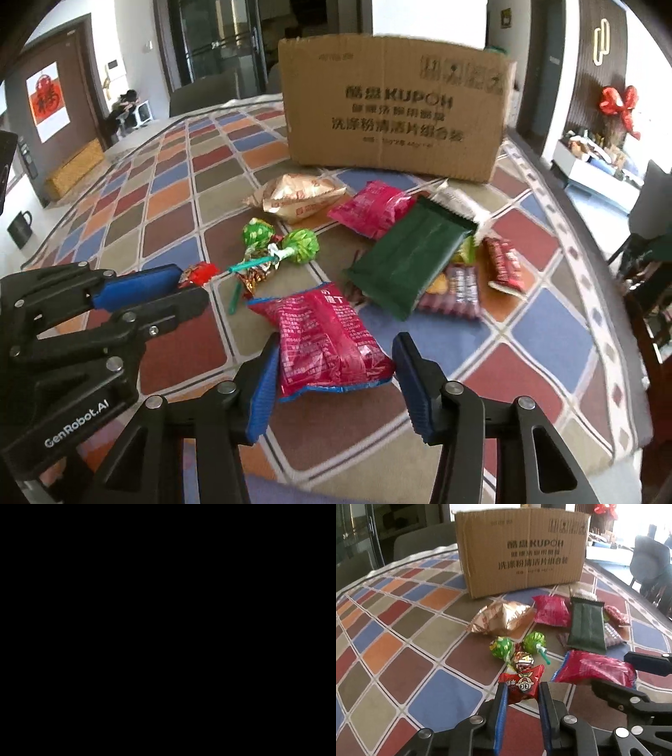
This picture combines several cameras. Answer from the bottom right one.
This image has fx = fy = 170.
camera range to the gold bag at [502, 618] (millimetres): 197
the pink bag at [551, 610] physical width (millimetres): 45
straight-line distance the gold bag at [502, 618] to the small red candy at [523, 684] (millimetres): 102
